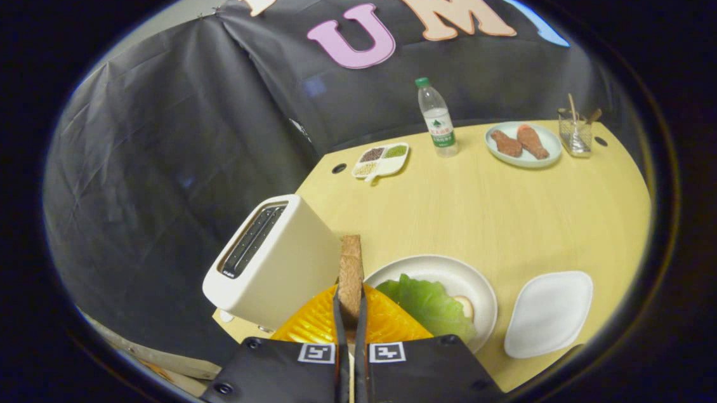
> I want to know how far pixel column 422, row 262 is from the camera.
about 0.283 meters
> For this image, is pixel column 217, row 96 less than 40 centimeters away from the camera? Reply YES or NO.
NO
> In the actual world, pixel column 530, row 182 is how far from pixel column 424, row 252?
about 0.281 meters
